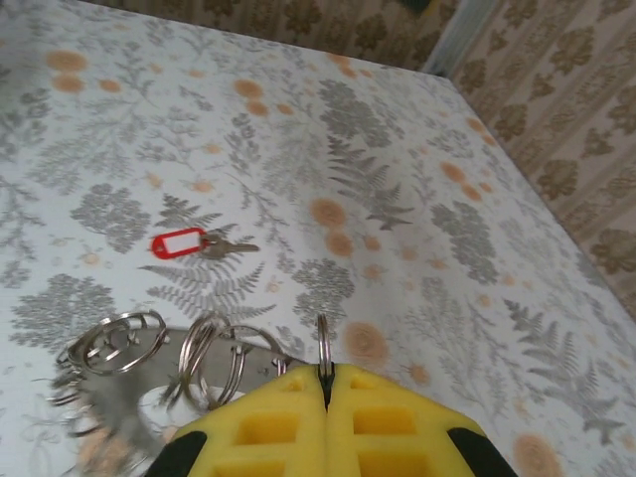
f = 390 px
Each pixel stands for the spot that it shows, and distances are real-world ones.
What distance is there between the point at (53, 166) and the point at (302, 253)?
23.1 centimeters
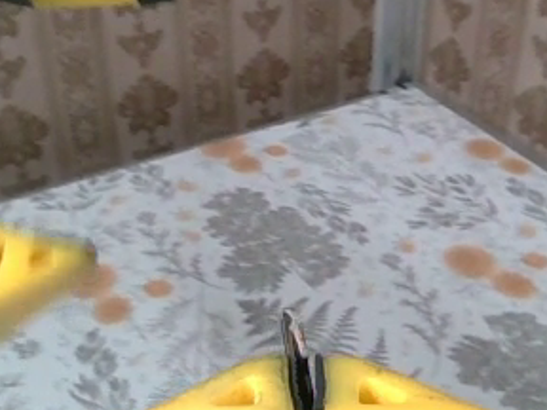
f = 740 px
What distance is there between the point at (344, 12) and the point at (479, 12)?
16.1 centimeters
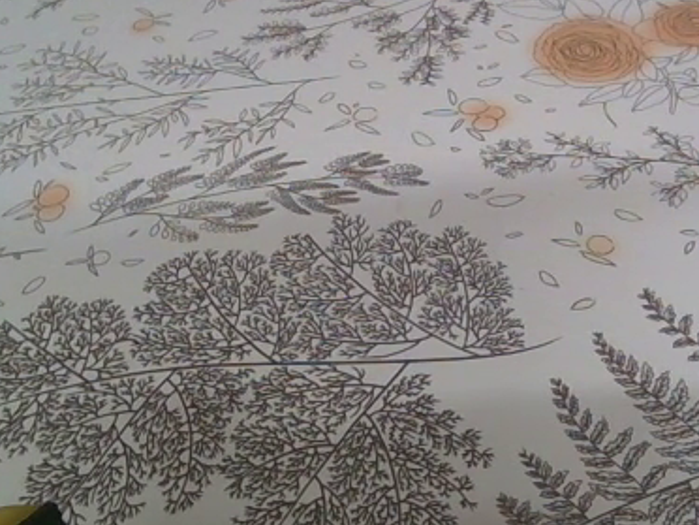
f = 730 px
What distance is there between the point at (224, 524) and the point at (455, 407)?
6.1 centimeters
